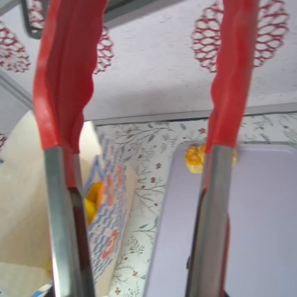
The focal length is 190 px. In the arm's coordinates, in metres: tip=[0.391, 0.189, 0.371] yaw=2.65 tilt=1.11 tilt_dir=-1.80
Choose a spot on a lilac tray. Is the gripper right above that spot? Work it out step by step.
Lilac tray: at (261, 229)
Going straight down, the gripper lands at: (134, 268)
Error right in the image: about 0.086 m
Error up in the image: about 0.082 m
Image right, in the arm's axes = (cos(yaw), sin(yaw)) = (cos(2.65), sin(2.65)) = (-0.882, 0.472)
Image up, in the arm's axes = (-sin(yaw), cos(yaw)) = (-0.472, -0.882)
Move = error right * image right + error up * image up = 0.086 * (-0.882, 0.472) + 0.082 * (-0.472, -0.882) = (-0.115, -0.032) m
New position = tip + move = (0.391, 0.189) + (-0.115, -0.032) = (0.276, 0.157) m
Distance to move = sqrt((-0.115)^2 + (-0.032)^2) = 0.119 m
Lined up (within 0.02 m)? 0.119 >= 0.02, so no
